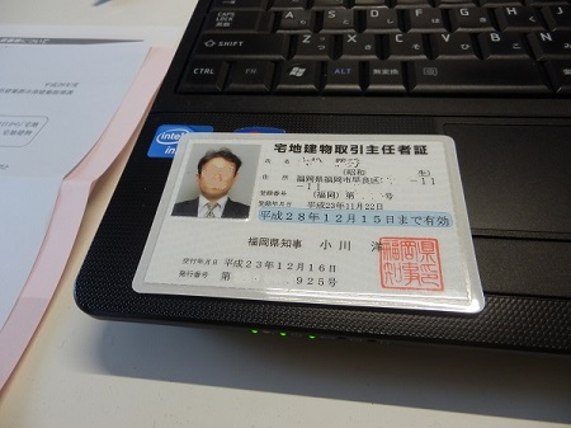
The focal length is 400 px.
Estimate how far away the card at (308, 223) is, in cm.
12.0
